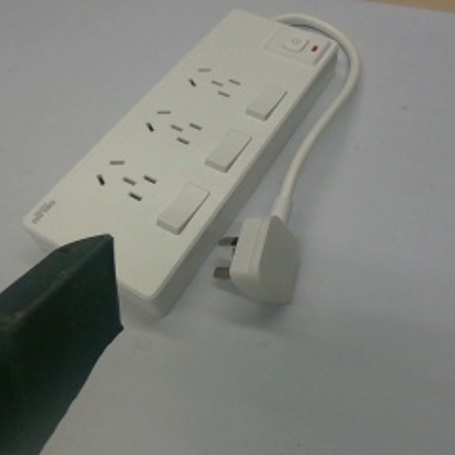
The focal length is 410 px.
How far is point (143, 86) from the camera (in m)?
0.296
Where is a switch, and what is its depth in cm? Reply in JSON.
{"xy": [175, 217], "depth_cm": 20.6}
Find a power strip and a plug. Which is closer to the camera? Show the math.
Power strip: at (156, 190), depth ≈ 21.7 cm
Plug: at (262, 270), depth ≈ 18.4 cm
Comparison: 18.4 < 21.7
Answer: plug
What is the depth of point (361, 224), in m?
0.234
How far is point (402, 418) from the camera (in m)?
0.182
